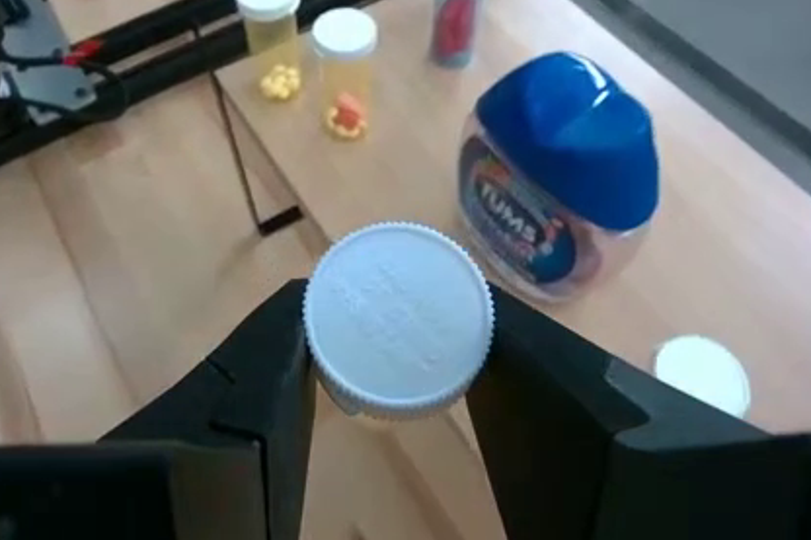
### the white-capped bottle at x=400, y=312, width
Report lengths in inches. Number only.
1.1

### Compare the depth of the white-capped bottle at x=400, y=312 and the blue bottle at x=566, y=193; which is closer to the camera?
white-capped bottle

